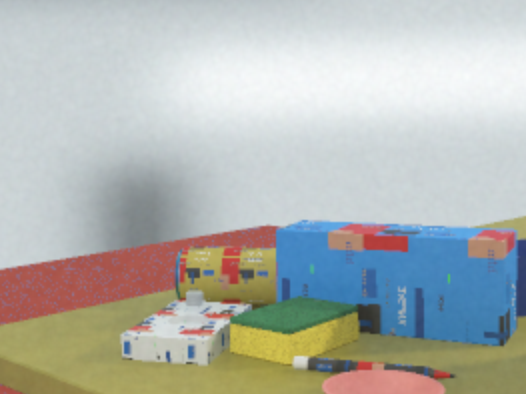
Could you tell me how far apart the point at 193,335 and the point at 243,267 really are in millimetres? 199
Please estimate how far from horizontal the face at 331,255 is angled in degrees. 90
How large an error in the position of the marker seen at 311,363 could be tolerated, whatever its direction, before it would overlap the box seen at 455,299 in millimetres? 123
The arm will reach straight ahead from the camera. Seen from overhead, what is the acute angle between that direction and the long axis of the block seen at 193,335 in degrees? 16
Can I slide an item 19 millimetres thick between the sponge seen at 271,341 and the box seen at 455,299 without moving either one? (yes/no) No.
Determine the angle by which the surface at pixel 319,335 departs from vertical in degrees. 1
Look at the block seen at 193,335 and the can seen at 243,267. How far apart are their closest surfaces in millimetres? 51
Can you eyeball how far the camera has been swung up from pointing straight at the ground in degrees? 83
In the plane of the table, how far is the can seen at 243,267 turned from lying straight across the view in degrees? 8
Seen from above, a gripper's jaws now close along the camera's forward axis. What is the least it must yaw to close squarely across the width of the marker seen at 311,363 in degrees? 18
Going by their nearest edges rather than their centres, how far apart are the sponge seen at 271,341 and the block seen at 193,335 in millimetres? 8
